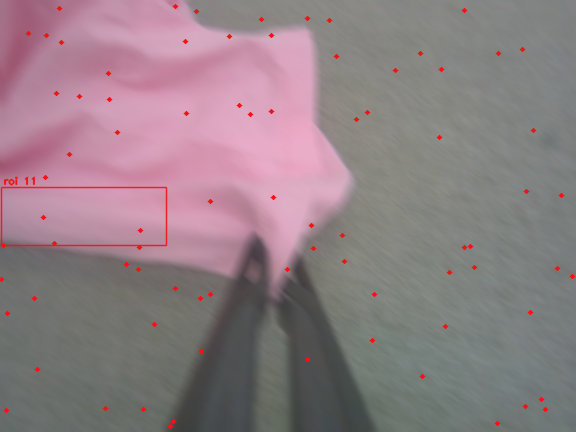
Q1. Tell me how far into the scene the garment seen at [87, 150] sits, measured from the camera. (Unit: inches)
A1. 5.5 inches

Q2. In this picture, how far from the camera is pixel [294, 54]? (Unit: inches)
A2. 6.1 inches

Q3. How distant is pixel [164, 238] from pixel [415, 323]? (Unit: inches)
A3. 4.6 inches

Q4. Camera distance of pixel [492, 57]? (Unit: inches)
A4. 7.3 inches

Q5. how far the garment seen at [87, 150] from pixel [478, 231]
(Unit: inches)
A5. 7.6 inches

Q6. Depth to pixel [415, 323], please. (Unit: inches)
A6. 5.2 inches

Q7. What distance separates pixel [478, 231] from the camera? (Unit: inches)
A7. 5.7 inches

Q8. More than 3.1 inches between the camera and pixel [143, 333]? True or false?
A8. True

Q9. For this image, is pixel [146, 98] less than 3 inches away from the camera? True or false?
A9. False

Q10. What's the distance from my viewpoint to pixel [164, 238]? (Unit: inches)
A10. 5.2 inches

